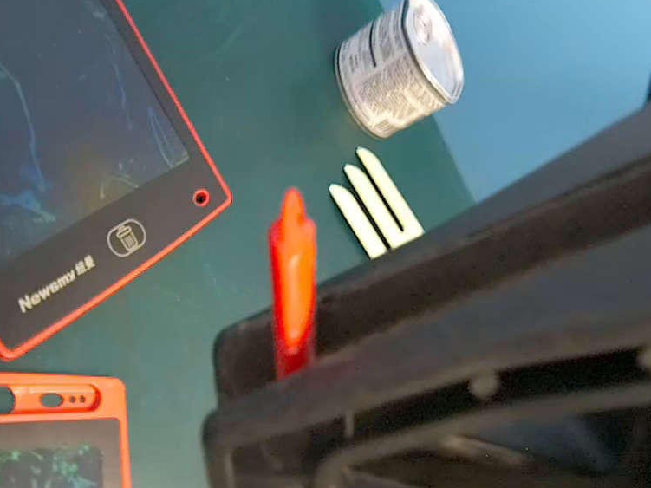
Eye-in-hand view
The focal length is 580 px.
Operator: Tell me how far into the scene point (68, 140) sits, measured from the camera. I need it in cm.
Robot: Approx. 23.9 centimetres.
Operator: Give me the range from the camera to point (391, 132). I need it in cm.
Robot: Approx. 43.7 centimetres.
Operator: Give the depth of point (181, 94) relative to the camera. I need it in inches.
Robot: Approx. 11.6 inches.
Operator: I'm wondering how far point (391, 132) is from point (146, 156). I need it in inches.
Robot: Approx. 8.6 inches.
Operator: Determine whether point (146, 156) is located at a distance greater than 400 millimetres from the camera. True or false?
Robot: False.
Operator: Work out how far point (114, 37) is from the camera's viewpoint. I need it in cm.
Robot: Approx. 27.2 centimetres.
